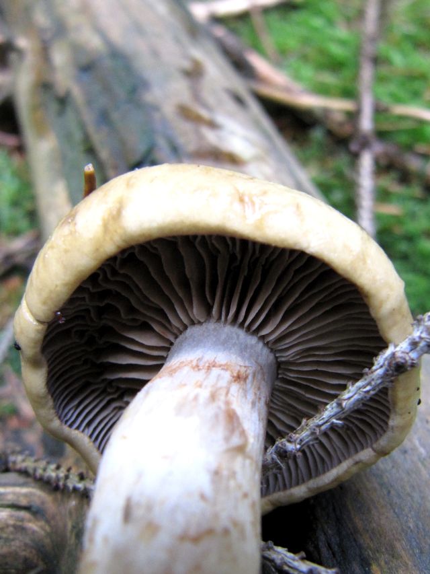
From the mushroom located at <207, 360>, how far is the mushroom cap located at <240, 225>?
It comes to 29mm.
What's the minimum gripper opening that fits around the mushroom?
Around 65mm, I'd say.
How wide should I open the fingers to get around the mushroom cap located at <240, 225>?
Around 60mm across.
